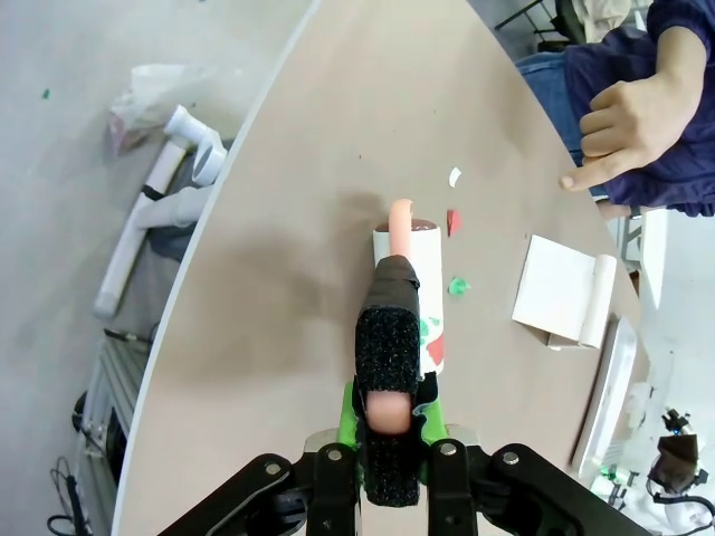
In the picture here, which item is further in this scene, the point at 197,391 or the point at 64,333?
the point at 64,333

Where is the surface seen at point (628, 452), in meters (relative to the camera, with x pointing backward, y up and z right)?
(-2.479, -1.427, 2.154)

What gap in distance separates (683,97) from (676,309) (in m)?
3.64

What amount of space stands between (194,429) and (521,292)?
1.161 ft

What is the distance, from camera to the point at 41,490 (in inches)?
27.25

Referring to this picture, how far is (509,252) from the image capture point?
15.78 inches

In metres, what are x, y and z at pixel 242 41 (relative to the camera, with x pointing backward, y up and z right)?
(-0.990, 0.660, -0.327)

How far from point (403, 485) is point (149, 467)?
150 millimetres

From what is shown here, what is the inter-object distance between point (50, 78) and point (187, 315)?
934 mm

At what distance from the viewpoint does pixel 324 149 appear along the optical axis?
0.24 metres

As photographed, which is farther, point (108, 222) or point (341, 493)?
point (108, 222)

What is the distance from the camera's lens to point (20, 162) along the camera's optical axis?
669 millimetres

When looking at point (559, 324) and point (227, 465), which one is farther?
point (559, 324)

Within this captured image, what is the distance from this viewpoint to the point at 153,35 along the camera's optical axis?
0.82 m

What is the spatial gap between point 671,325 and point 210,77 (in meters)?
3.83

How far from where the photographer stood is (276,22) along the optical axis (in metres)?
1.05

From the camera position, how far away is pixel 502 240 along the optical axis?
1.273 feet

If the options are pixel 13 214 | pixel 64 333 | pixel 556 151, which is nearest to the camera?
pixel 556 151

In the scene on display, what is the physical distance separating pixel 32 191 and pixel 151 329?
1.506 feet

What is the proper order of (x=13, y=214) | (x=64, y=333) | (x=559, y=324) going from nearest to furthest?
(x=559, y=324) < (x=13, y=214) < (x=64, y=333)

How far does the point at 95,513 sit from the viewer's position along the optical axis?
55.4 centimetres

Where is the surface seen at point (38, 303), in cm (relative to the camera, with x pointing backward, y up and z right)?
(-73.3, -6.9, -74.4)

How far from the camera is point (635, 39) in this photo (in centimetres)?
46.0
